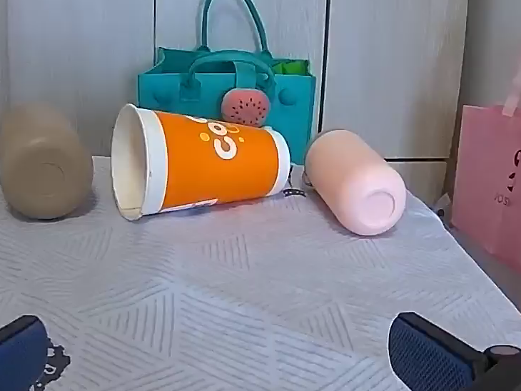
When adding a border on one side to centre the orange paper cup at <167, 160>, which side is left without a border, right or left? right
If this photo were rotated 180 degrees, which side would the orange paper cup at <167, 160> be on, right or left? right
